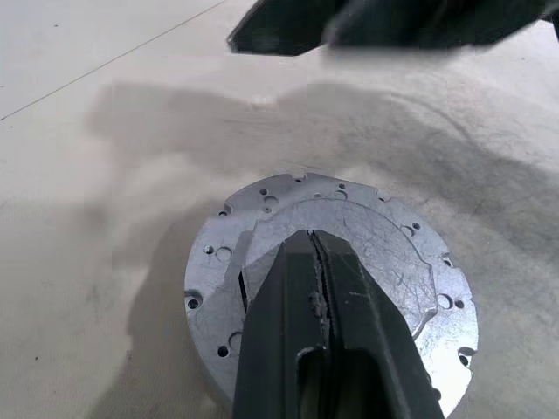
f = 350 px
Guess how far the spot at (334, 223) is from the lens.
about 11.8 centimeters
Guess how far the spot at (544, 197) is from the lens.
about 20.3 centimeters
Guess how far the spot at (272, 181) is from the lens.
about 13.5 centimeters
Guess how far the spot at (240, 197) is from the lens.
about 12.8 centimeters
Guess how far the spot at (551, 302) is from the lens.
about 15.7 centimeters
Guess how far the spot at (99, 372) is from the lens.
about 11.3 centimeters
